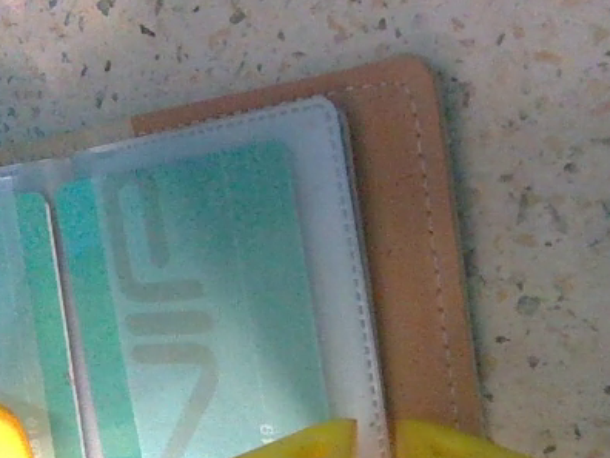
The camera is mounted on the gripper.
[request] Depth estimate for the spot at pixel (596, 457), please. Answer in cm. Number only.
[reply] 8.7
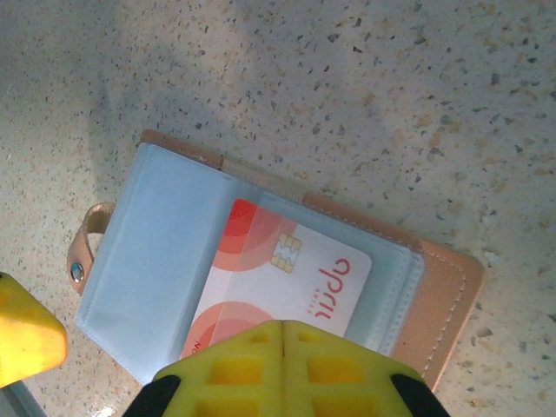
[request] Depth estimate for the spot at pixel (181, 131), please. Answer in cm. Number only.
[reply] 16.5
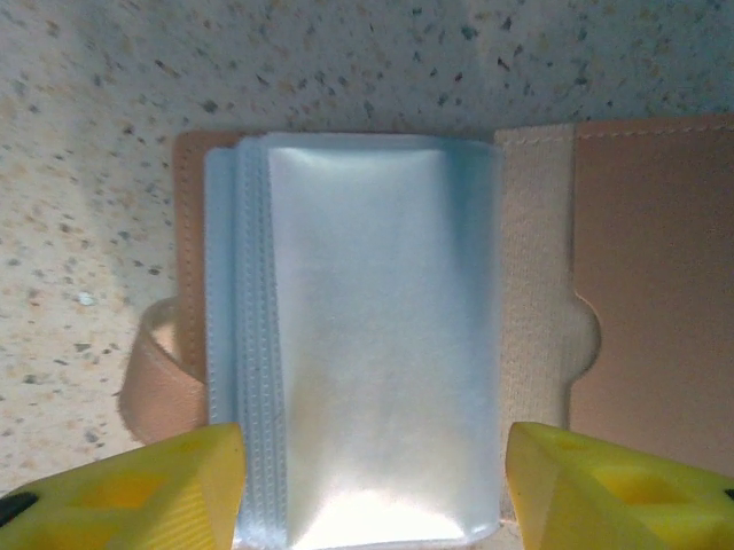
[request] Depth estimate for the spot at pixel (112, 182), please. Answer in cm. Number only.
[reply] 12.0
